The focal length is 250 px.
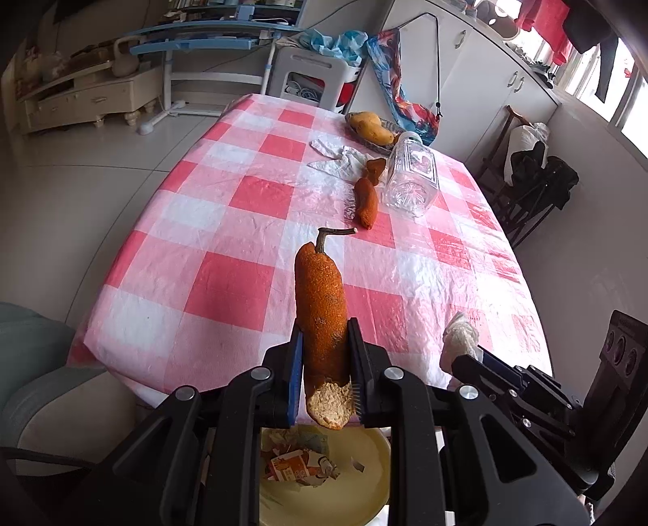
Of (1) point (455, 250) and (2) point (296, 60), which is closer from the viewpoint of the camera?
(1) point (455, 250)

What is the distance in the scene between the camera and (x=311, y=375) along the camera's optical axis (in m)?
0.100

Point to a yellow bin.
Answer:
(364, 497)

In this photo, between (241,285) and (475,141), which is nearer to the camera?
(241,285)

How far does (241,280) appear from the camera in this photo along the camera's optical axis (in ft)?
0.569

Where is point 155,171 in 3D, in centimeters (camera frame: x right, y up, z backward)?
(-66.7, 36.7, -78.7)

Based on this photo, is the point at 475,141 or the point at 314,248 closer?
the point at 314,248

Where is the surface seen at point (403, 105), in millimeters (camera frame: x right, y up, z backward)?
(390, 756, -977)

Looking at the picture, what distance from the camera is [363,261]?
8.68 inches

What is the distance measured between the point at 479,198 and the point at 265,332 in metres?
0.449

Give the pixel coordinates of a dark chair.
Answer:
(538, 178)

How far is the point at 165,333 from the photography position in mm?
132

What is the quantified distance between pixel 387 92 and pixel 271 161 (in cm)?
102.1

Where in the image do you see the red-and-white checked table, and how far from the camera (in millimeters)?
(242, 194), 226 millimeters

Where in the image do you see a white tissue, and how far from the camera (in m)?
(335, 160), 0.299 m

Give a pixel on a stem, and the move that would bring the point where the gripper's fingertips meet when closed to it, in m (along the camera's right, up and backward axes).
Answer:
(321, 241), offset (0.000, 0.047, -0.008)

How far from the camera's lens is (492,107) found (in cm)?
94.1

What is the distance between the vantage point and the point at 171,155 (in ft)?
2.844

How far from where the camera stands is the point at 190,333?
0.455 feet

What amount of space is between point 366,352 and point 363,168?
0.866 ft

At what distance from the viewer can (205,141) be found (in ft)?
0.850

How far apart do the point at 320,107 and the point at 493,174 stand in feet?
3.299
